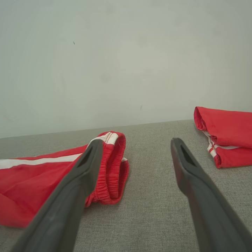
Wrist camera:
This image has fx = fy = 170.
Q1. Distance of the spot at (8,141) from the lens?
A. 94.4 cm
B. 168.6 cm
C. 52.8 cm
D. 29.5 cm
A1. C.

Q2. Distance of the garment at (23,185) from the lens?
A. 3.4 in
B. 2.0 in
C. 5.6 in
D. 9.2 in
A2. D.

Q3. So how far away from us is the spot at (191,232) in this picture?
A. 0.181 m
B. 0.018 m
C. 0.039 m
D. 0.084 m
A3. A.

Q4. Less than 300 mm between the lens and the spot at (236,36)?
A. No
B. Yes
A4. A.

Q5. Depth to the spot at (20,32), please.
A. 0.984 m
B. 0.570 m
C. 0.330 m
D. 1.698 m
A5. B.

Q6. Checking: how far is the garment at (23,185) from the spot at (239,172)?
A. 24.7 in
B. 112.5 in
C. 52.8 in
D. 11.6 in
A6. D.

